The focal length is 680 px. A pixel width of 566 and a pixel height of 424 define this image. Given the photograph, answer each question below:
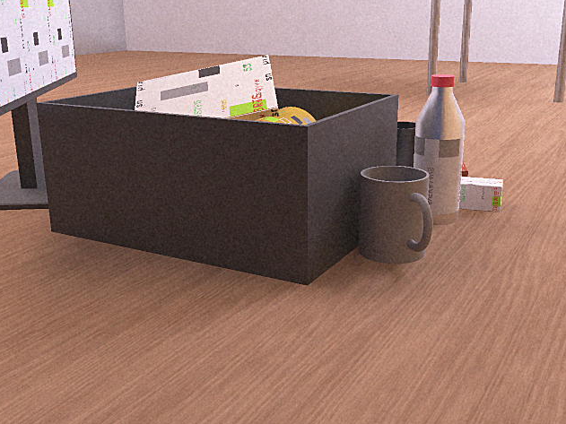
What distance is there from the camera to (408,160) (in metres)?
1.042

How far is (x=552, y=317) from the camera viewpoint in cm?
63.8

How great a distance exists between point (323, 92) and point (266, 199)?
27.2 cm

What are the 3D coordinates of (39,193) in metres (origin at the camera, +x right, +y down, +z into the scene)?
(-0.373, -0.029, 1.037)

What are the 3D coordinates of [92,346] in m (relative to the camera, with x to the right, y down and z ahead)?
(-0.167, 0.118, 0.593)

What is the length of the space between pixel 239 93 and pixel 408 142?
0.310 meters

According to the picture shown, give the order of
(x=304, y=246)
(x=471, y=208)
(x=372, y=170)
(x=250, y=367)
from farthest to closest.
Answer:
(x=471, y=208)
(x=372, y=170)
(x=304, y=246)
(x=250, y=367)

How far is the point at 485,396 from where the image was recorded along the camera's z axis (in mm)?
512

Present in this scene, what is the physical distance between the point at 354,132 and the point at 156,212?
249 millimetres

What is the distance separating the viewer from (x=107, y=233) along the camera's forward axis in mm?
842

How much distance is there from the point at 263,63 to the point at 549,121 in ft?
3.348

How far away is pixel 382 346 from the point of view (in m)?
0.588

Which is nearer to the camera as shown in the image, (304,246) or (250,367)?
(250,367)

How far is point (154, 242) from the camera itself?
2.646 feet

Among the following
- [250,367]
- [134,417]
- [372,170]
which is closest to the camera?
[134,417]

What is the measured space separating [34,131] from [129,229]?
34.6 cm

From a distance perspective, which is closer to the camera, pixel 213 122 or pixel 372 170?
pixel 213 122

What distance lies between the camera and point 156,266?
771mm

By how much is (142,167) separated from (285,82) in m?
1.767

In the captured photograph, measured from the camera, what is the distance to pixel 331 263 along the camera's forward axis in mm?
763

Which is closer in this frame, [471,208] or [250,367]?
[250,367]

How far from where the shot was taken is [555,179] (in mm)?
1123

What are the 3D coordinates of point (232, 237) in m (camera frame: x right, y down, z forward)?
(-0.056, 0.028, 0.747)
